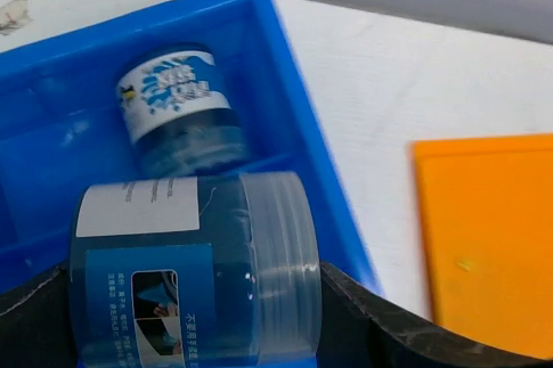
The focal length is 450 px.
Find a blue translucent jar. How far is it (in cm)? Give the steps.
Position in the image: (184, 128)
Edge pixels: (129, 133), (226, 97)
Apparent size = sqrt((226 - 129)**2 + (133 - 97)**2) = 103 px
Physical size ~ 5.7 cm
Depth = focal length * physical size / apparent size = 450 * 5.7 / 103 = 24.9 cm
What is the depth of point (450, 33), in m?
0.317
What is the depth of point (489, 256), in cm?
29.6
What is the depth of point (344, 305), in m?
0.103
